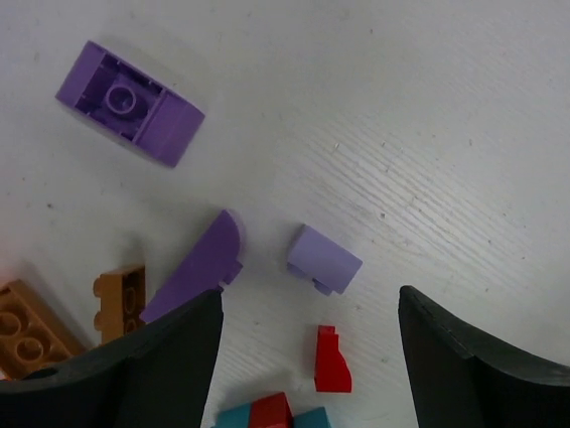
<question>Suppose I flip the picture like a mirror. Where does the brown lego at (x=36, y=341) land relative to the red block at (x=272, y=418): right or left?
Options: right | left</question>
<answer>right</answer>
<question>Which way, left or right in the image, would the red block at (x=272, y=418) be shoved if the brown lego at (x=36, y=341) were pushed straight into it?
Options: right | left</question>
<answer>right</answer>
